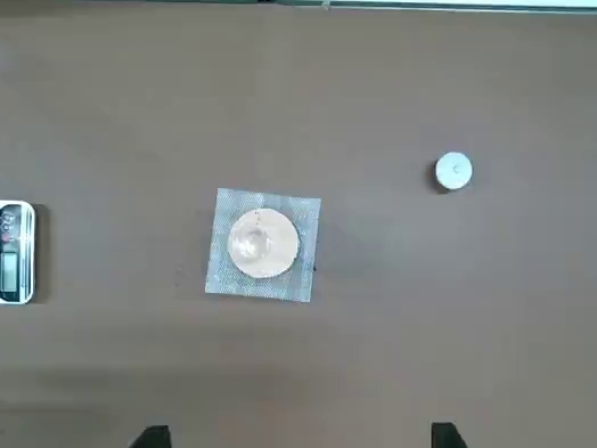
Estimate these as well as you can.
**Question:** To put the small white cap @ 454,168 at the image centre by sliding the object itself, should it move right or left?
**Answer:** Left

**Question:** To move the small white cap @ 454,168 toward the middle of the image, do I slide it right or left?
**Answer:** Left

